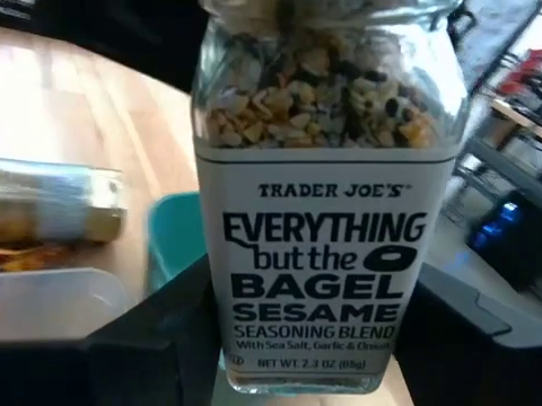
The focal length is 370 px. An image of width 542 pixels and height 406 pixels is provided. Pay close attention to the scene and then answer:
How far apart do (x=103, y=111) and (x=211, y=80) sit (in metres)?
0.460

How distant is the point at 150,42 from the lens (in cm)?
10.2

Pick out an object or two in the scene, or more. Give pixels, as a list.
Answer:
- clear spice jar [324, 214]

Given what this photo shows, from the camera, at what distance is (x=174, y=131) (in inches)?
19.25

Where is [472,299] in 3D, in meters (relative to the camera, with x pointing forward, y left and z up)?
(0.072, -0.039, -0.019)

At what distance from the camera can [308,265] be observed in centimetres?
6.8

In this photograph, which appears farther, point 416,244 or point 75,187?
point 75,187

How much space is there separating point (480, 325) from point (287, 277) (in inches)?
1.33

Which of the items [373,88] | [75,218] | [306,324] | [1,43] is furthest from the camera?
[1,43]

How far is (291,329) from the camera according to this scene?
0.078m

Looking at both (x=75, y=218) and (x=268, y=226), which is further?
(x=75, y=218)

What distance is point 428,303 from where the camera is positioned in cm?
7.5

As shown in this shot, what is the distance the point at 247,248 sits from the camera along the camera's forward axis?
0.065m

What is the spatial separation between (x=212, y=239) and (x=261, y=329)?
26mm

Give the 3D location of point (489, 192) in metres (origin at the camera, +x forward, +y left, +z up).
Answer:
(2.770, -1.640, 0.080)

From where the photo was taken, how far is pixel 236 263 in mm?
67

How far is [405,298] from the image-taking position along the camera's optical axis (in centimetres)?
7.5

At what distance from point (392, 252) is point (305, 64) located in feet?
0.117
